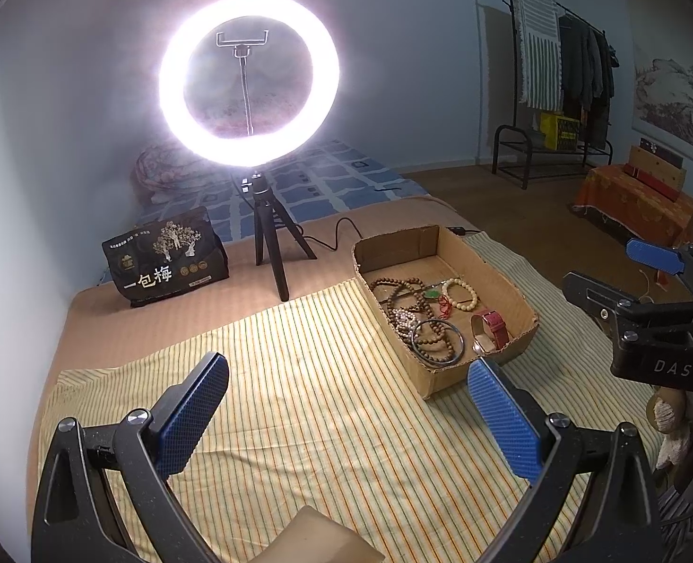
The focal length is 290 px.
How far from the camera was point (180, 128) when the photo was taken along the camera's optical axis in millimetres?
328

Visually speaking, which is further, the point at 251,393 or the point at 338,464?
the point at 251,393

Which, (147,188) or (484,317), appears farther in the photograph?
(147,188)

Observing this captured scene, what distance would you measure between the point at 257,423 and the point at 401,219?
1.710 feet

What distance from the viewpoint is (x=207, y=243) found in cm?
48.1

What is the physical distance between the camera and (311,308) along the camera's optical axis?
443mm

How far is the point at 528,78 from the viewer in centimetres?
124.2

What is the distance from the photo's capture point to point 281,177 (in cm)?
103.9

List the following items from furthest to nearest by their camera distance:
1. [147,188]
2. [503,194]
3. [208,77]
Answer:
[503,194]
[147,188]
[208,77]

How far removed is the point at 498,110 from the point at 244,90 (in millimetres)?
2212

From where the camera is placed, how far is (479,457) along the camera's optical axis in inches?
9.42

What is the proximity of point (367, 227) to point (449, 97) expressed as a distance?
166.0 cm

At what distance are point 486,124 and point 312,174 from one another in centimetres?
164.1

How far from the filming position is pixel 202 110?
0.326 metres

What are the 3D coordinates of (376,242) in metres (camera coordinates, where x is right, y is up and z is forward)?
(0.048, 0.063, 0.469)

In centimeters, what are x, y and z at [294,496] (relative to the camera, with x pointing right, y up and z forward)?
(-5.1, -21.3, 22.9)

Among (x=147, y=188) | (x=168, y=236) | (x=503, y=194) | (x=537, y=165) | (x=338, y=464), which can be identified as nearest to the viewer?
(x=338, y=464)

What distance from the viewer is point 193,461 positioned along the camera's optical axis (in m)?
0.254

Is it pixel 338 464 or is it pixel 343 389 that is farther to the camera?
pixel 343 389

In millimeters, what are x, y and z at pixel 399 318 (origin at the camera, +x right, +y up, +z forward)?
(72, -51, 393)

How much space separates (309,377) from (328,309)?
12.2 cm

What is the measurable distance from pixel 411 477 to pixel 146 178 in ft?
4.137

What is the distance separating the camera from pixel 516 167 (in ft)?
6.135
